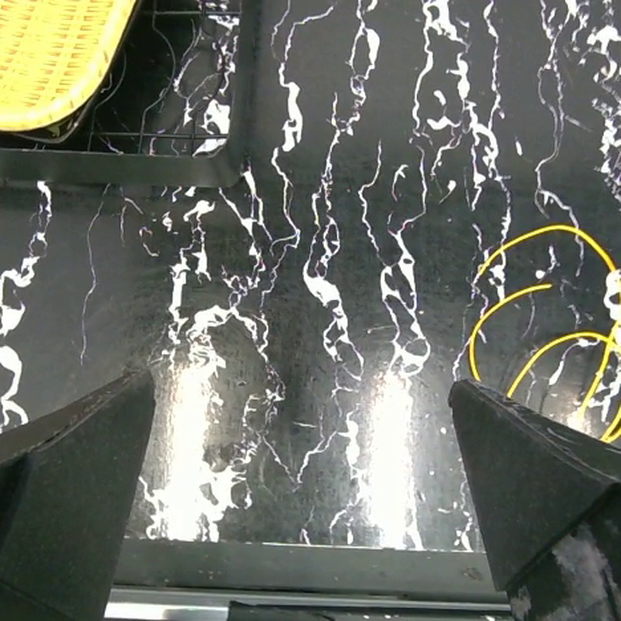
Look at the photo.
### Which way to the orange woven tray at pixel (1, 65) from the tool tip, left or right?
left

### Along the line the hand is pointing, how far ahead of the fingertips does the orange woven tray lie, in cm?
~25.7 centimeters

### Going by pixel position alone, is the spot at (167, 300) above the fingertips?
yes

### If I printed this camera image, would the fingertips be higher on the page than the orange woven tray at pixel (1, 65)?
no

